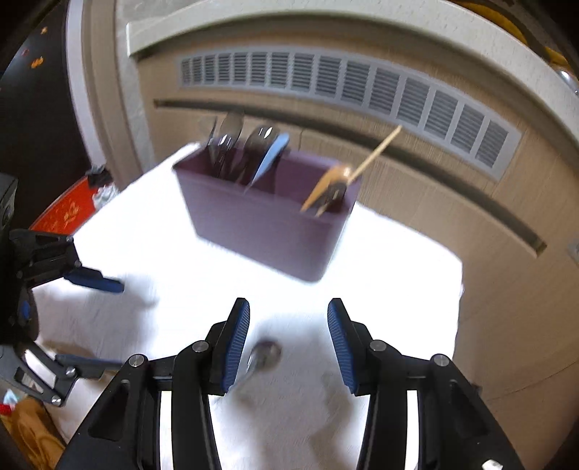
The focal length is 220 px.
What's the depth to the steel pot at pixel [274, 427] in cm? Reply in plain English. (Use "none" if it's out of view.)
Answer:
none
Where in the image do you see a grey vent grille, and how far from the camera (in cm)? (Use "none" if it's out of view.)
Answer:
[344, 83], 22.5 centimetres
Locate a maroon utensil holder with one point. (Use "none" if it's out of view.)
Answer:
[261, 224]
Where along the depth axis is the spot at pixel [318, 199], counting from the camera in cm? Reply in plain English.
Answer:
Somewhere near 21.7 centimetres.
